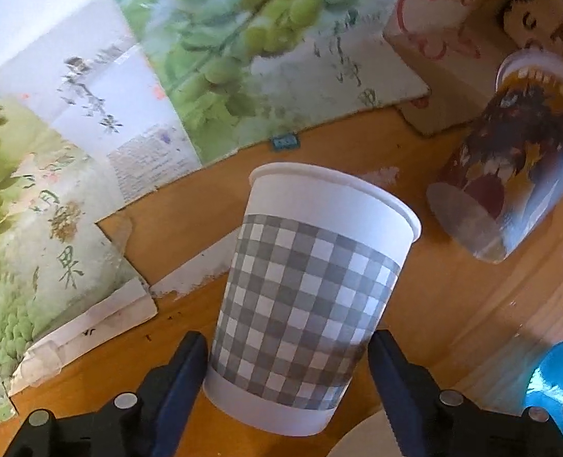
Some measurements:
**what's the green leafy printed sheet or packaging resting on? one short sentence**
It's resting on the brown wooden surface.

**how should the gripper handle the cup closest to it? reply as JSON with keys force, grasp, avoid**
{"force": "light", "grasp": "close evenly on both sides of the cup wall", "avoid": "squeezing hard enough to crush or dent it"}

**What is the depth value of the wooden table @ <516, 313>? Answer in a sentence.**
The wooden table @ <516, 313> sits about 6.3in away.

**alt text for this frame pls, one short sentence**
A grey-and-white checked paper cup sits between dark gripper fingers on a wooden surface, with printed packaging and a dark patterned cup nearby.

